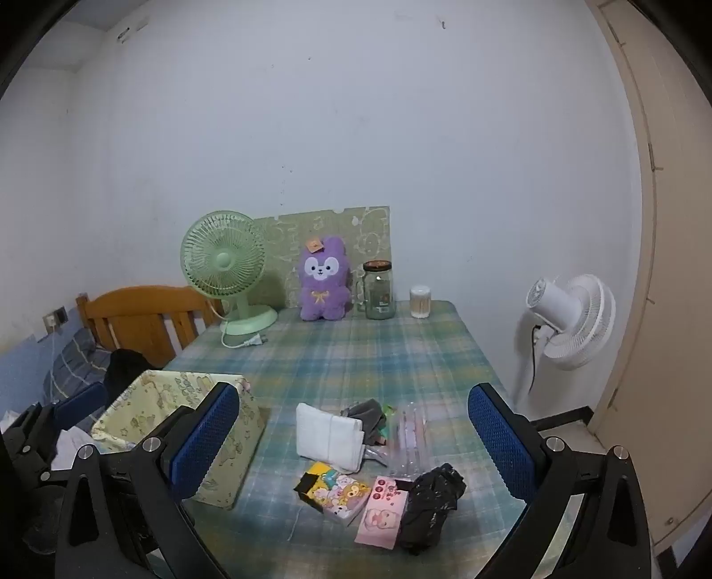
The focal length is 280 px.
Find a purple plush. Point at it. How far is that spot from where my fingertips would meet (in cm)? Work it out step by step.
Where the fingertips would meet: at (355, 382), depth ≈ 12.9 cm
Purple plush: at (325, 294), depth ≈ 69.8 cm
Forward = object depth − fingertip depth = 69.8 − 12.9 = 56.9 cm
Right of the fingertips ≈ -7.4 cm
Down from the fingertips ≈ -6.7 cm
Straight-line distance = √(forward² + right² + down²) = √(56.9² + (-7.4)² + (-6.7)²) = 57.8 cm
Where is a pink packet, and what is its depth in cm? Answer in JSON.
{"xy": [379, 525], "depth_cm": 21.1}
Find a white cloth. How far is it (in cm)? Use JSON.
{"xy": [329, 439], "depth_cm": 29.0}
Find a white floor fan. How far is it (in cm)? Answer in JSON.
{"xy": [577, 312], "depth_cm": 56.3}
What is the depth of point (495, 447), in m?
0.08
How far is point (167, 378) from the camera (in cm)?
33.8
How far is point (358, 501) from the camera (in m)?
0.23
